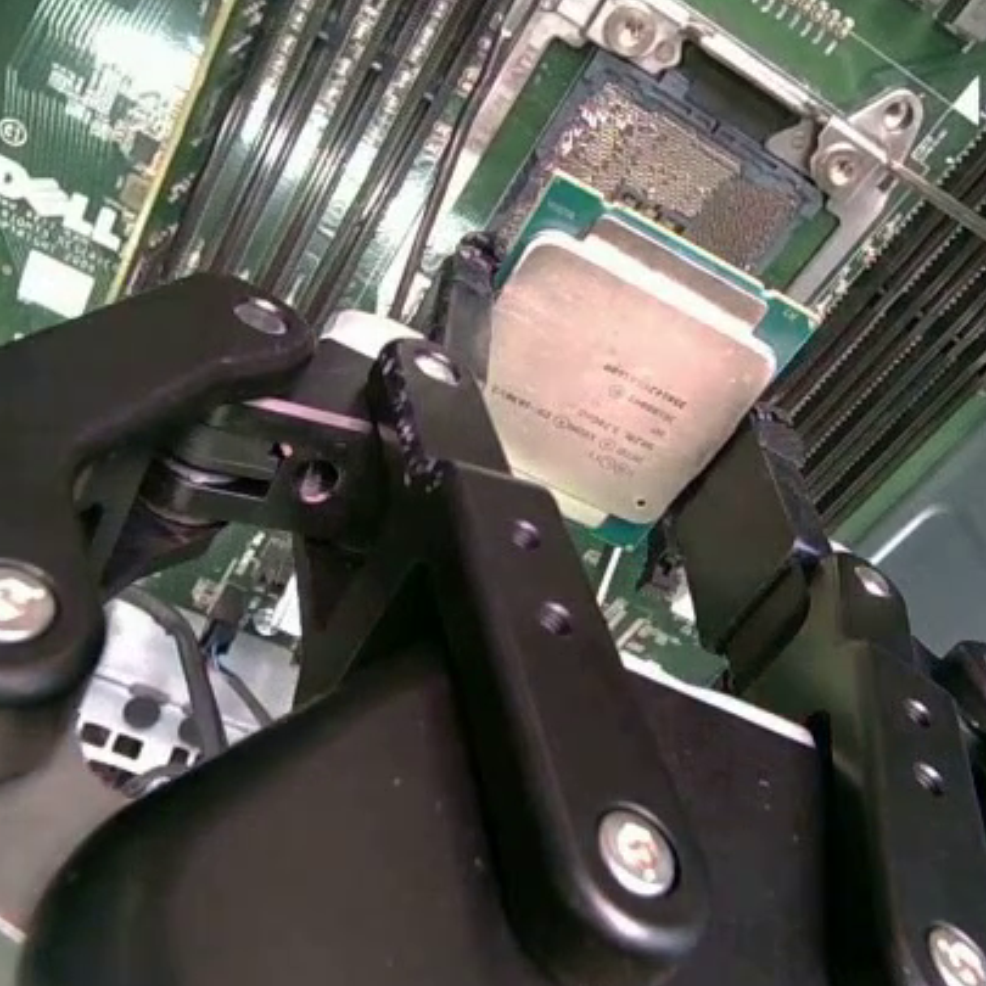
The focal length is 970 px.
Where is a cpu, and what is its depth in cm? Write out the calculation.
Position in the image: (626, 400)
Endpoints: (497, 290), (726, 438)
Size in the image = √((726 - 497)² + (438 - 290)²) = 273 px
Actual size ≈ 4.4 cm
Depth = focal length × actual size / size in the image = 970 × 4.4 / 273 = 15.6 cm
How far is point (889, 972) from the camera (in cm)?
6.5
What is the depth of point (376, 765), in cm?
6.7
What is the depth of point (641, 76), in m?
0.169
